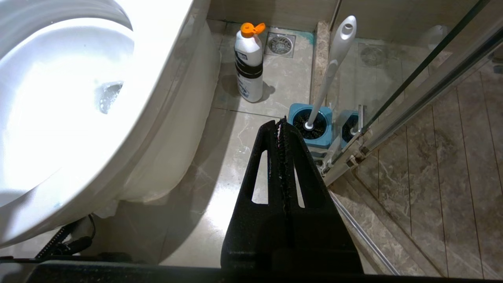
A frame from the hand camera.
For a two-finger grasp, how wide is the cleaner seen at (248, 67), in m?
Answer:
0.069 meters
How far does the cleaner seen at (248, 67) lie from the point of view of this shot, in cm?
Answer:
61.9 centimeters
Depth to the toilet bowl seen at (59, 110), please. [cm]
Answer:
49.0 centimeters
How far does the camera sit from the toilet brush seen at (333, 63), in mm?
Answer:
372 millimeters
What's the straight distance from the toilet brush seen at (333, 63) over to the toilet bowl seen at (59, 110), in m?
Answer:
0.514 meters
